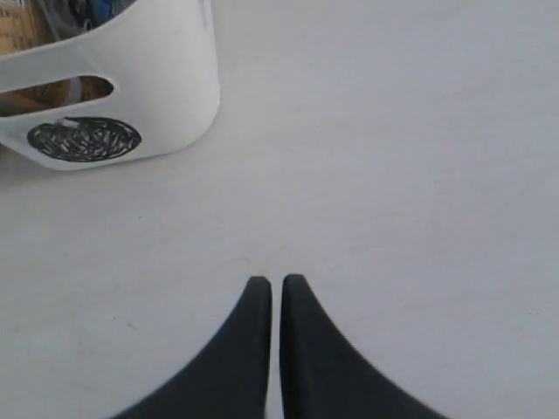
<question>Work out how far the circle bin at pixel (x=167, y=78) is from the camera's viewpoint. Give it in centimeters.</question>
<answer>25</answer>
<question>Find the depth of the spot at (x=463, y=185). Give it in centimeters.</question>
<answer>30</answer>
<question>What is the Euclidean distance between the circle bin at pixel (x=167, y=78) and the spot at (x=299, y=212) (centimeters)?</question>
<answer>13</answer>
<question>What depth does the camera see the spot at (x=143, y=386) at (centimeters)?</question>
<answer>28</answer>
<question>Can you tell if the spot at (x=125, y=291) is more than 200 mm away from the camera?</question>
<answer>yes</answer>
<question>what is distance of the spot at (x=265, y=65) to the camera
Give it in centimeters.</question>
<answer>35</answer>
